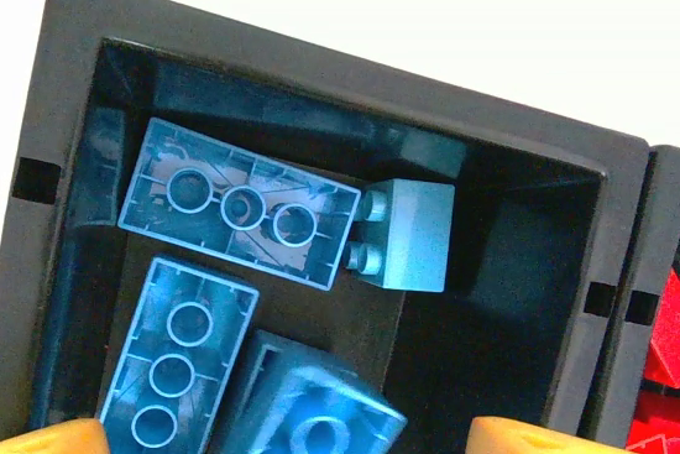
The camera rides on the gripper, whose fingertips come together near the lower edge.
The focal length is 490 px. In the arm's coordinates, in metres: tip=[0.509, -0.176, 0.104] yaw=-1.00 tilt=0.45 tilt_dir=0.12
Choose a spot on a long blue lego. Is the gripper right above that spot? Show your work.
Long blue lego: pixel (194, 311)
Going straight down, the gripper lands at: (257, 389)
Error right in the picture ≈ -0.016 m
Error up in the picture ≈ 0.018 m
Picture right, in the arm's axes = (cos(yaw), sin(yaw)) = (cos(-1.00), sin(-1.00)) = (0.540, -0.841)
Picture up, in the arm's axes = (-sin(yaw), cos(yaw)) = (0.841, 0.540)
Move = error right * picture right + error up * picture up = -0.016 * (0.540, -0.841) + 0.018 * (0.841, 0.540) = (0.006, 0.023) m
Target = tip + move = (0.509, -0.176) + (0.006, 0.023) = (0.515, -0.153) m
Distance to move = sqrt(0.006^2 + 0.023^2) = 0.024 m
Lined up (within 0.02 m)? 0.024 >= 0.02, so no
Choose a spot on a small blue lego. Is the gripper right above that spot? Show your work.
Small blue lego: pixel (397, 249)
Going straight down, the gripper lands at: (257, 389)
Error right in the picture ≈ 0.041 m
Error up in the picture ≈ 0.036 m
Picture right, in the arm's axes = (cos(yaw), sin(yaw)) = (cos(-1.00), sin(-1.00)) = (0.540, -0.841)
Picture up, in the arm's axes = (-sin(yaw), cos(yaw)) = (0.841, 0.540)
Move = error right * picture right + error up * picture up = 0.041 * (0.540, -0.841) + 0.036 * (0.841, 0.540) = (0.052, -0.015) m
Target = tip + move = (0.509, -0.176) + (0.052, -0.015) = (0.561, -0.191) m
Distance to move = sqrt(0.052^2 + (-0.015)^2) = 0.054 m
Lined up (within 0.02 m)? 0.054 >= 0.02, so no
